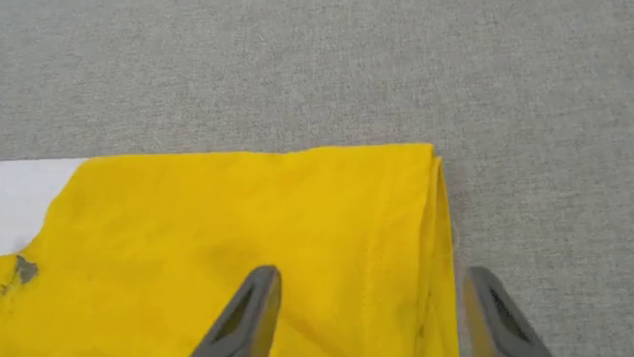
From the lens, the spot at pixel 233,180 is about 18.1 cm away.
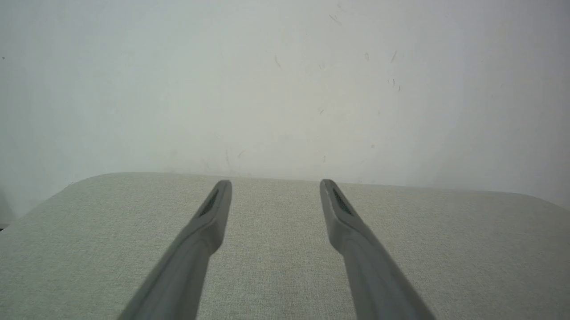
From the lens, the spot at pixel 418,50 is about 48.9 cm away.
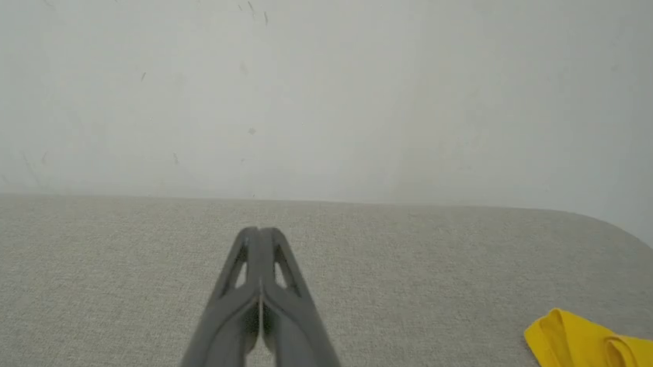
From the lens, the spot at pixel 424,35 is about 52.2 cm away.
